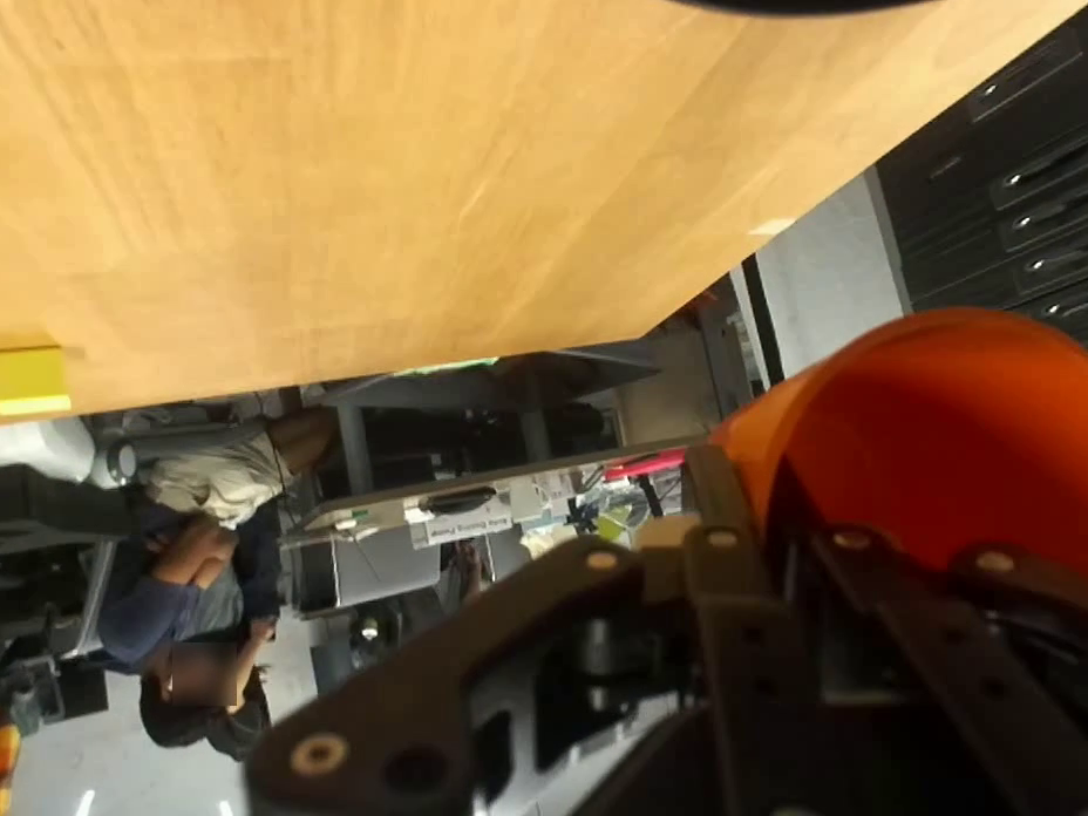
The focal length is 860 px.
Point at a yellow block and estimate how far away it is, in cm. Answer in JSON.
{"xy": [31, 381], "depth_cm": 47.3}
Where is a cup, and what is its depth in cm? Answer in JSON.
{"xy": [983, 441], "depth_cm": 19.0}
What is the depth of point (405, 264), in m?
0.470
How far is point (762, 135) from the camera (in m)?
0.402
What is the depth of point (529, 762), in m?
0.109
